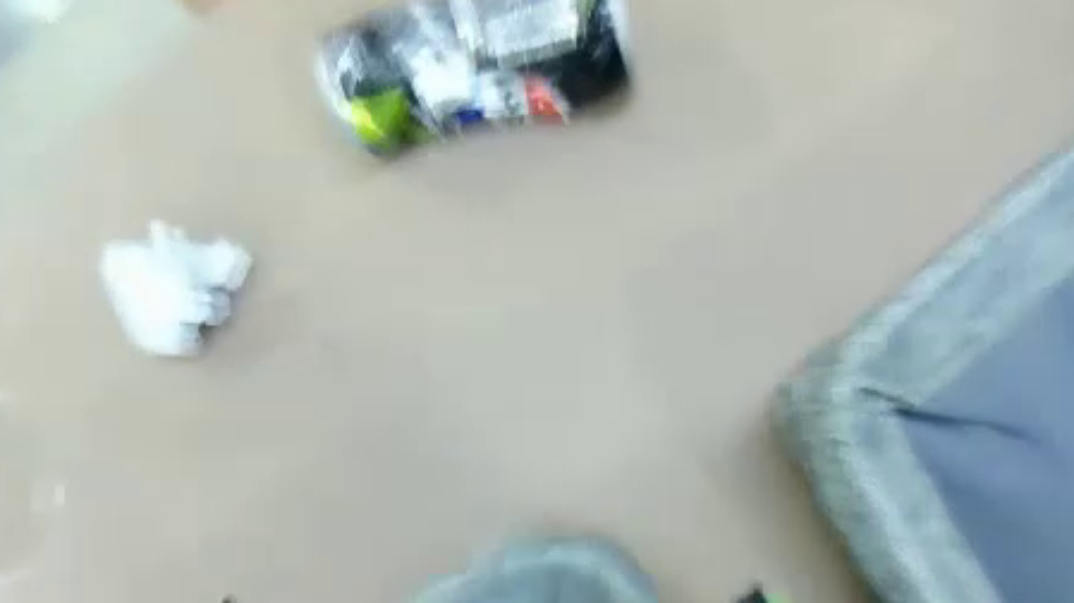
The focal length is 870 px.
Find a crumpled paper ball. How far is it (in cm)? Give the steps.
Position in the image: (173, 285)
Edges: (149, 352), (183, 232)
Span in the image = sqrt((183 - 149)^2 + (352 - 232)^2) = 125 px
Actual span ≈ 5.1 cm
Distance from the camera = focal length * actual span / span in the image = 870 * 5.1 / 125 = 35.5 cm
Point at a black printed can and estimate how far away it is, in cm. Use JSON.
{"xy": [474, 56], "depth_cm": 30.0}
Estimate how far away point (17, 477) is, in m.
0.373
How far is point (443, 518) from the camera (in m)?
0.324
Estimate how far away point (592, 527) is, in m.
0.310
